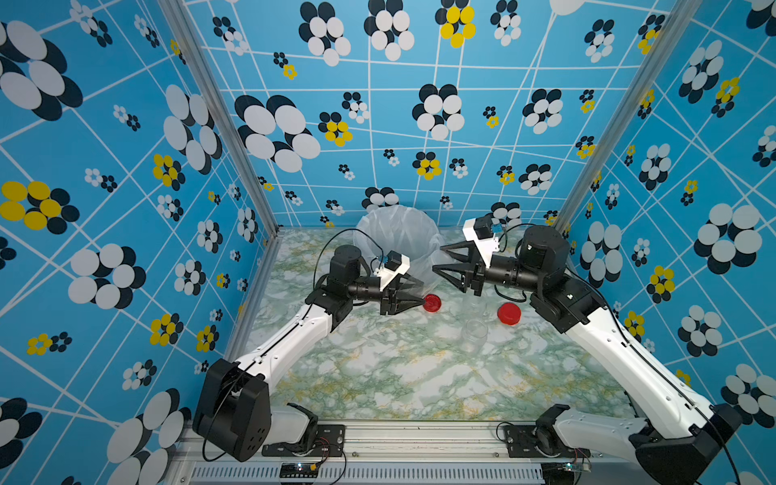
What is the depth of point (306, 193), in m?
1.140
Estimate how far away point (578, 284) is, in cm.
50.0
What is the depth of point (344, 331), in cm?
94.5
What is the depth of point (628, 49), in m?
0.775
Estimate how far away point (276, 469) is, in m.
0.718
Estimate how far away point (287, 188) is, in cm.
112.8
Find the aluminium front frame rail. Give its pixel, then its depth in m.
(373, 454), 0.741 m
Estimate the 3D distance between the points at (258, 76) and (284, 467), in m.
1.030
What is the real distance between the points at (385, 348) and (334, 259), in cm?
42.7
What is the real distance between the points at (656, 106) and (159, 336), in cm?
137.6
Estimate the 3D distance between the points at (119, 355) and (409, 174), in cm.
91.7
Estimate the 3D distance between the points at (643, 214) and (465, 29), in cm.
70.3
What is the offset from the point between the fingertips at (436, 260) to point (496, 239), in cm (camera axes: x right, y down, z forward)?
9.7, -3.9, -8.2
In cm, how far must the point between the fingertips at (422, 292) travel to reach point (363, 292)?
14.2
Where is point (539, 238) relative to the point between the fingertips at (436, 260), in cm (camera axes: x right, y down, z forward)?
15.2, -3.8, -12.6
